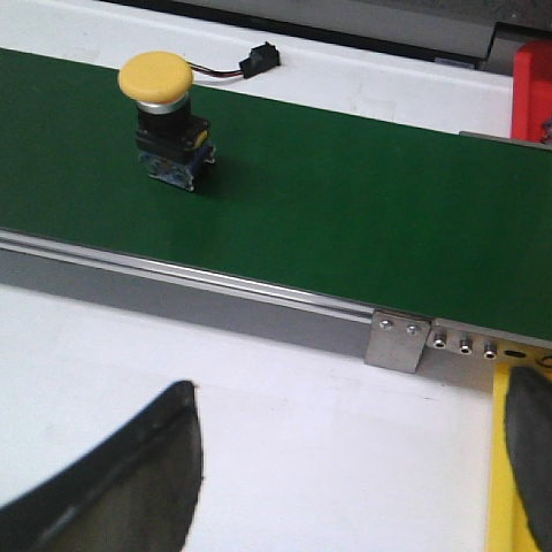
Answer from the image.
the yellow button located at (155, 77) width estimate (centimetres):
3.8
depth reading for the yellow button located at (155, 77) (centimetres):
30.3
